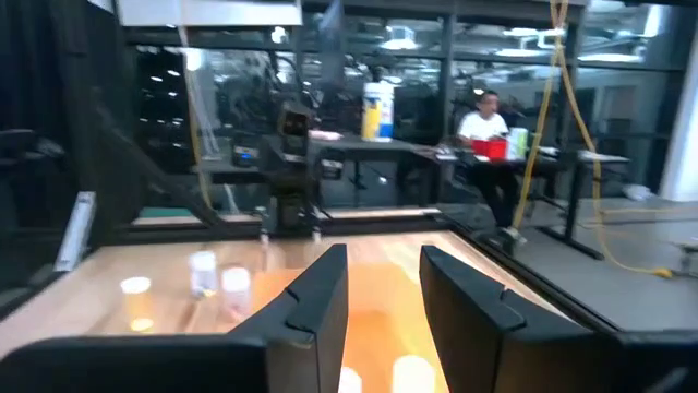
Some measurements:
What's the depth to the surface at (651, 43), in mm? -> I'd estimate 3515 millimetres.
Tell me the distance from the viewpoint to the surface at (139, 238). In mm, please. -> Around 689 millimetres.
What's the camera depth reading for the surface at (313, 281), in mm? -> I'd say 80 millimetres.
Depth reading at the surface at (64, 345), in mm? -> Maybe 35 millimetres.
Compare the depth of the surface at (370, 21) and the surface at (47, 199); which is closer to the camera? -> Closer: the surface at (47, 199)
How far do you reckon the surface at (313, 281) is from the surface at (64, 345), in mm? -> Best guess: 49 millimetres.
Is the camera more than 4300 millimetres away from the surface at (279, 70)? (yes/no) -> No.
